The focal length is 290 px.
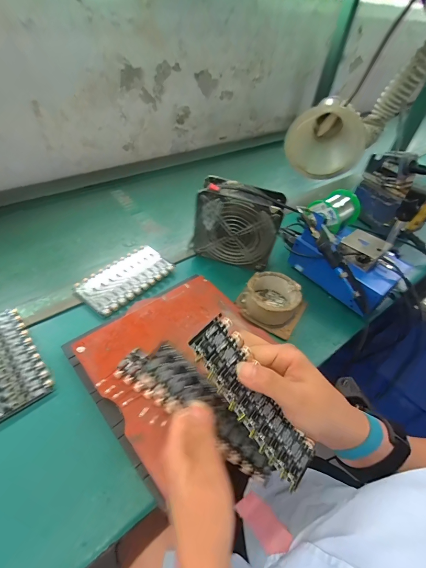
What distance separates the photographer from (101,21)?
632mm

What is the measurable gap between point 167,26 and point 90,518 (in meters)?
0.970

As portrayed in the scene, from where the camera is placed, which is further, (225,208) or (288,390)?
(225,208)

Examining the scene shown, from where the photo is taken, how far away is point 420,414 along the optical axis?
0.942 metres

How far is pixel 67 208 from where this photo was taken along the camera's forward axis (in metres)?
0.676

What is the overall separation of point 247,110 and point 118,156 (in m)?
0.497

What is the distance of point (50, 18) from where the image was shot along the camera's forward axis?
579 mm

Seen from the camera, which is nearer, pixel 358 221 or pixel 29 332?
pixel 29 332

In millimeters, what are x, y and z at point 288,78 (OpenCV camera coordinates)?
(275, -746, 1057)

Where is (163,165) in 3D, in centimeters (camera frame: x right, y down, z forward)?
(-14.6, -34.8, 85.1)

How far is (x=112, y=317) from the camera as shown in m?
0.470

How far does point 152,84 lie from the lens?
30.70 inches

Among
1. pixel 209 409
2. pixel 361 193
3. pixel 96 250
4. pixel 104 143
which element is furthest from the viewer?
pixel 104 143

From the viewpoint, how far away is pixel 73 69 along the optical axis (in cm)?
65.4

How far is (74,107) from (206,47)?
0.412 metres

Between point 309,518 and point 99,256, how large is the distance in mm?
532

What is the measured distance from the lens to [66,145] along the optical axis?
74.8 centimetres

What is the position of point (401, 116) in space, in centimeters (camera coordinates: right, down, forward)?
(63.1, -55.9, 97.3)

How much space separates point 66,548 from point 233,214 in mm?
472

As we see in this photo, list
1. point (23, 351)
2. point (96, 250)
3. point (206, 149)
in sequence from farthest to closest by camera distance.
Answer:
1. point (206, 149)
2. point (96, 250)
3. point (23, 351)

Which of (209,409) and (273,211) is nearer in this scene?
(209,409)

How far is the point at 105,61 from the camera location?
26.99 inches

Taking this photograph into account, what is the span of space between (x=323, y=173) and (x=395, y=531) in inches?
30.08
